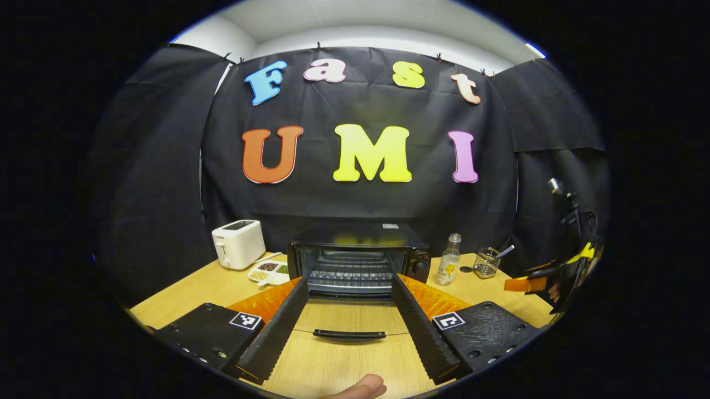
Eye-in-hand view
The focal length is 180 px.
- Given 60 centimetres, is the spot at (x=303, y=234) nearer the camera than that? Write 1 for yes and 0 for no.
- 1
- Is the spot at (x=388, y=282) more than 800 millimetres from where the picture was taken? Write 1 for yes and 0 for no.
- 0
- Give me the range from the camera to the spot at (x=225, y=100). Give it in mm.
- About 621 millimetres from the camera.
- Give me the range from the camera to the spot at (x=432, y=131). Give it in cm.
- 72.8 centimetres.
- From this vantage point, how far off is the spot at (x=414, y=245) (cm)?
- Roughly 35.2 centimetres from the viewpoint.
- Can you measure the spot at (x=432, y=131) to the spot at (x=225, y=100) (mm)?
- Somewhere around 1095 millimetres.
